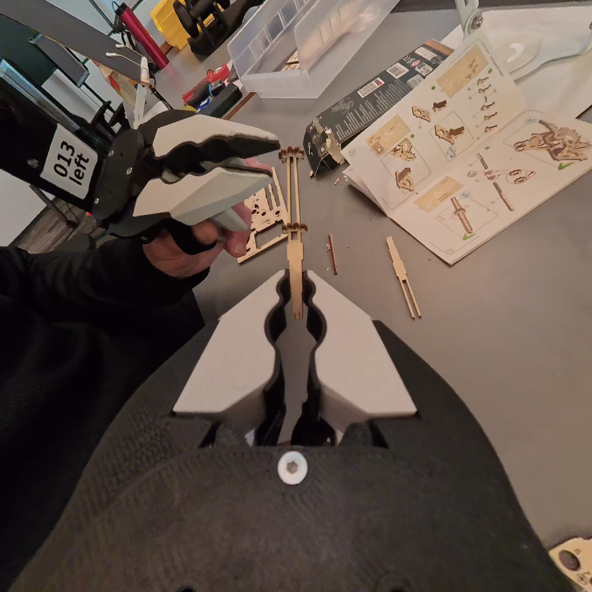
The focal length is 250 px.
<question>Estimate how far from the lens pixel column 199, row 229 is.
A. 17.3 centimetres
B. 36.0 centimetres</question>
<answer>A</answer>
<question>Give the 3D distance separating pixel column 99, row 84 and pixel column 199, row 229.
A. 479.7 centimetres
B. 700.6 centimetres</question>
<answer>A</answer>
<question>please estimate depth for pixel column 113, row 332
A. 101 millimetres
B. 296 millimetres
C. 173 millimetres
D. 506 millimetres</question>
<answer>B</answer>
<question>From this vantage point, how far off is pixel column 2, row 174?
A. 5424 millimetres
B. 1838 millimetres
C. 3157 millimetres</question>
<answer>C</answer>
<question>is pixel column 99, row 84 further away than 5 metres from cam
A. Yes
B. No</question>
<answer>B</answer>
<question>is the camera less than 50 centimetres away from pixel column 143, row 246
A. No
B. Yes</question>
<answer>B</answer>
